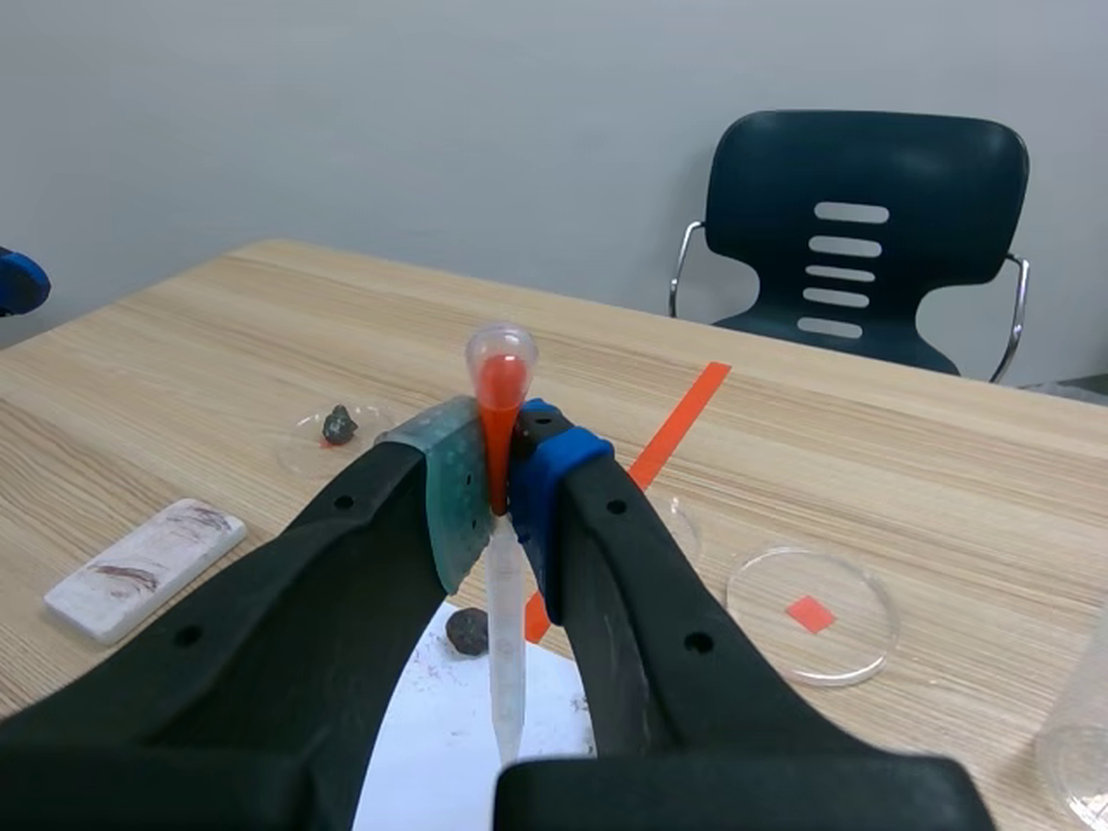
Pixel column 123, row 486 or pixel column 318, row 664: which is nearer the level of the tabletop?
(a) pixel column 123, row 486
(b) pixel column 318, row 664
a

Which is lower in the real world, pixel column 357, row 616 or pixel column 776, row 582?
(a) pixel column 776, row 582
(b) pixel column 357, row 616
a

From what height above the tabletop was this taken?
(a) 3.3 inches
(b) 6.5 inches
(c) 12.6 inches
c

